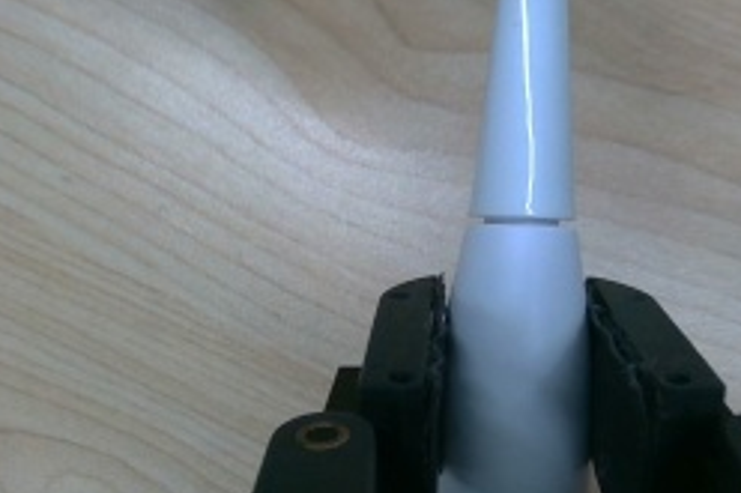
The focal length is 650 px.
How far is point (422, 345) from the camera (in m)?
0.082
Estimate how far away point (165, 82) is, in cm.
14.4
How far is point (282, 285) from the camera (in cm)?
13.8
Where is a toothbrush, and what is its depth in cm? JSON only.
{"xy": [524, 123], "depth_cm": 8.7}
